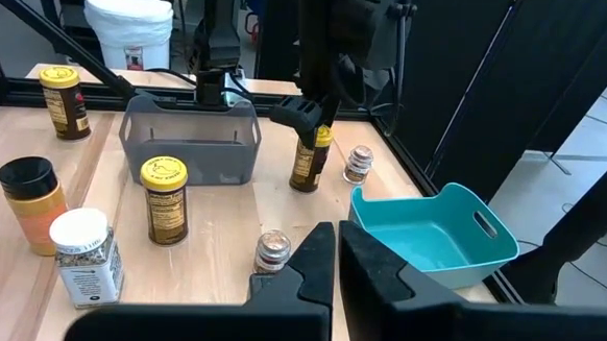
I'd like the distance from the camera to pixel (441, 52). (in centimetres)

138.6 cm from the camera.

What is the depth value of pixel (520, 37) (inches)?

Looks like 54.3 in.

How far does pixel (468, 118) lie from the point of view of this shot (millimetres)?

It's about 1601 mm away.

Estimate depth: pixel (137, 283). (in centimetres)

Estimated at 37.4 cm.

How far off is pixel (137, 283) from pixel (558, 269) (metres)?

Straight line: 1.725 m.

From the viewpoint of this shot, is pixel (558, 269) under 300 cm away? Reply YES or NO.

YES.

